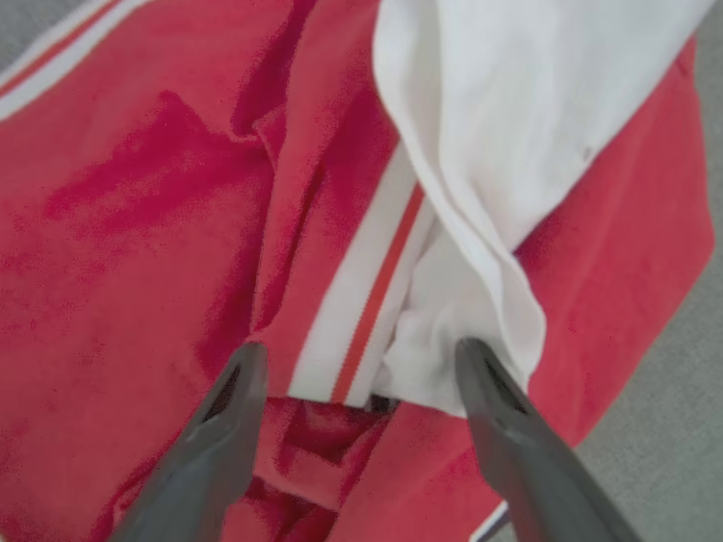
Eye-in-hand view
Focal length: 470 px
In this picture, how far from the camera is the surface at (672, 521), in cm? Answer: The depth is 18.9 cm.
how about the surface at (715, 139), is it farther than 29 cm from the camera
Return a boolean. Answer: false
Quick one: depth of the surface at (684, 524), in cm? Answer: Roughly 19.0 cm.
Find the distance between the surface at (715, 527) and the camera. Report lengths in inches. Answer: Around 7.6 in.
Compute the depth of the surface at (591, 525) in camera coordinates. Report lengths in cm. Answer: It's about 6.1 cm away.
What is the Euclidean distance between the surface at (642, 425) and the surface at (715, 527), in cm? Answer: The distance is about 6.3 cm.
